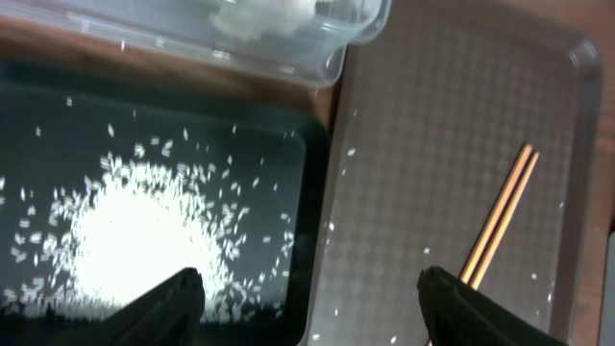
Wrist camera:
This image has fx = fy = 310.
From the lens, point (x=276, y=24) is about 0.20 m away.
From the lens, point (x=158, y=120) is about 0.25 m away.
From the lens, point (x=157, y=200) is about 0.25 m away.
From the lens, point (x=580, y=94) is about 0.36 m away.
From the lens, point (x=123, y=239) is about 0.24 m away.
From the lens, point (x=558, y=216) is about 0.35 m away.
